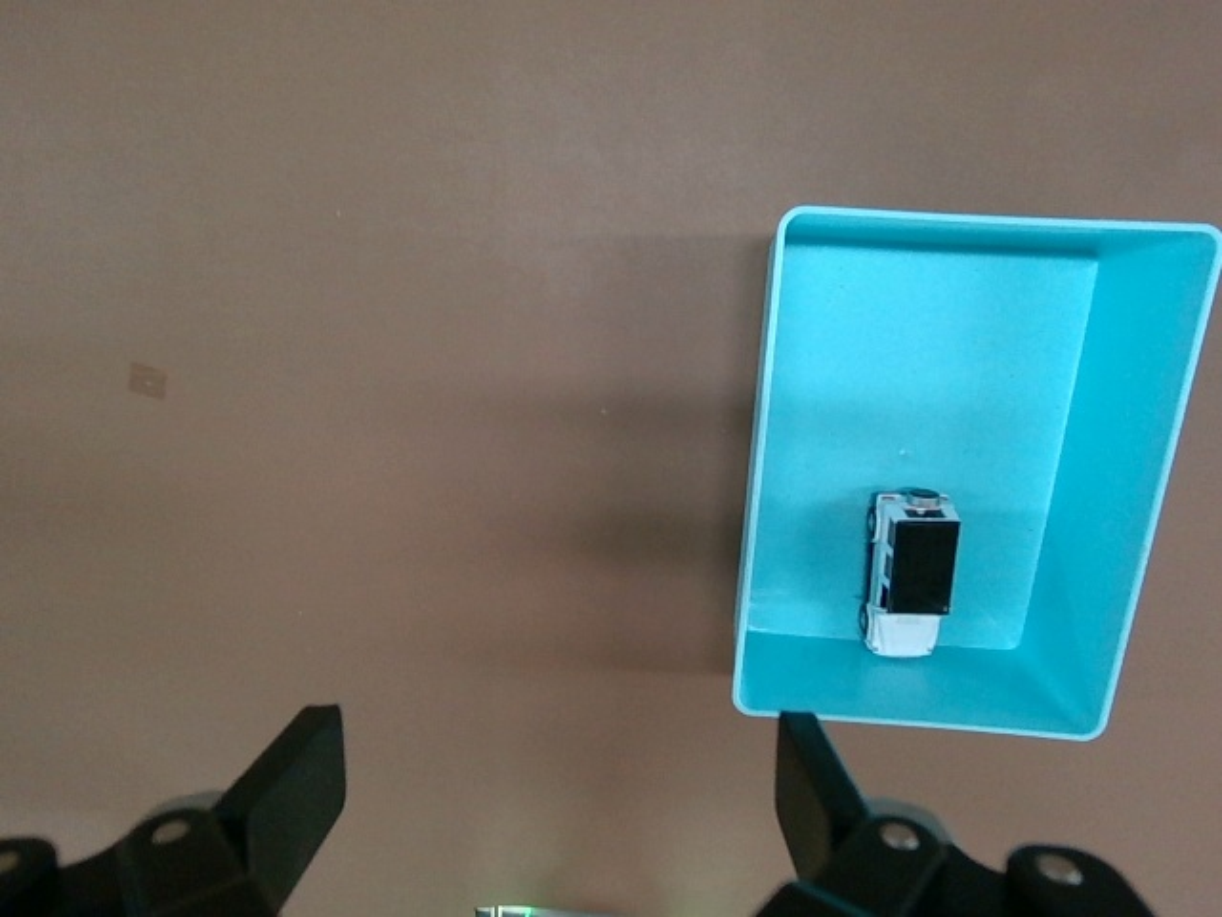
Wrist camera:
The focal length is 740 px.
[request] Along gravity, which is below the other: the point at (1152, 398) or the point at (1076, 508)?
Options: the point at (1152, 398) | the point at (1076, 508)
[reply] the point at (1076, 508)
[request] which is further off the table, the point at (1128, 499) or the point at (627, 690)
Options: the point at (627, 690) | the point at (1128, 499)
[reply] the point at (1128, 499)
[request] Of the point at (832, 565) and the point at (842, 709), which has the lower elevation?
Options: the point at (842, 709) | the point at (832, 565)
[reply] the point at (832, 565)
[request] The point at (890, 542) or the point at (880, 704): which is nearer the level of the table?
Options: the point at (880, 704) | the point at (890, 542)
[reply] the point at (890, 542)
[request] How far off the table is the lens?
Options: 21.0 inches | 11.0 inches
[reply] 21.0 inches
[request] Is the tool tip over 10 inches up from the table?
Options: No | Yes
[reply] Yes
